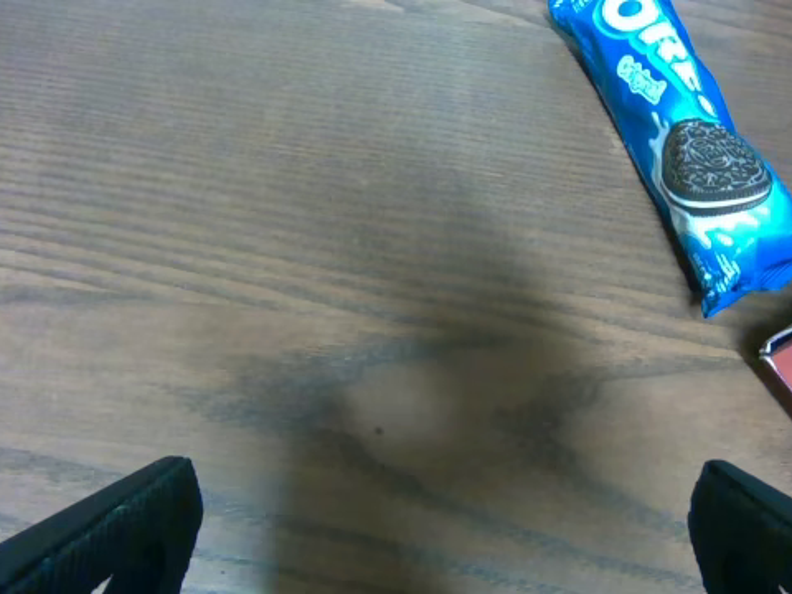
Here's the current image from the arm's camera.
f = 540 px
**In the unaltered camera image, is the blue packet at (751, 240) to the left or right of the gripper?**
Right

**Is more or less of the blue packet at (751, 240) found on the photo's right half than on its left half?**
More

